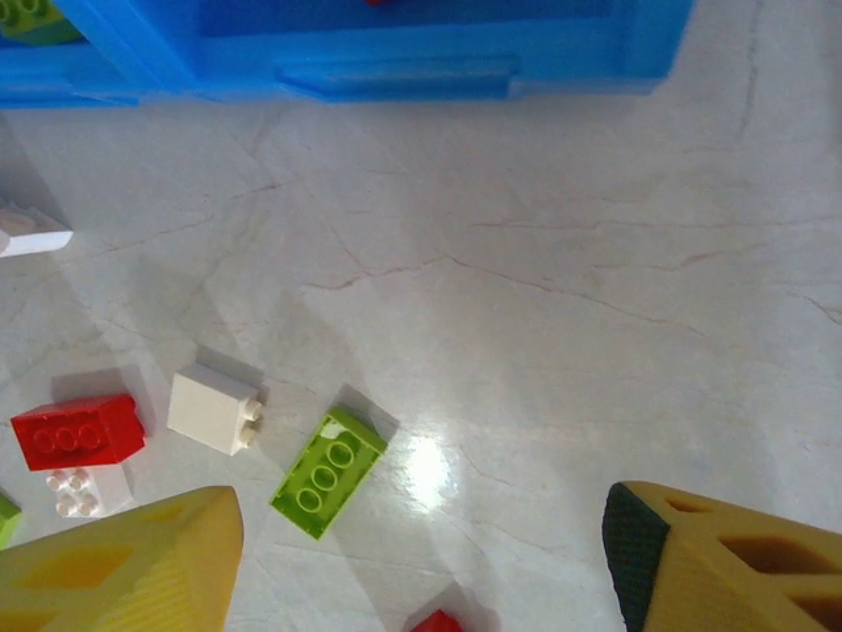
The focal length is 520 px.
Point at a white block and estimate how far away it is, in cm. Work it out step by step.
Pixel: (215, 408)
Edges: (172, 391), (254, 426)
Apparent size = sqrt((254 - 172)**2 + (426 - 391)**2) = 89 px
Actual size ~ 4.3 cm
Distance = focal length * actual size / apparent size = 520 * 4.3 / 89 = 25.1 cm
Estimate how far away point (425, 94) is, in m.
0.19
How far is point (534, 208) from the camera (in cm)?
20.1
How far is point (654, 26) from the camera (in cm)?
12.3
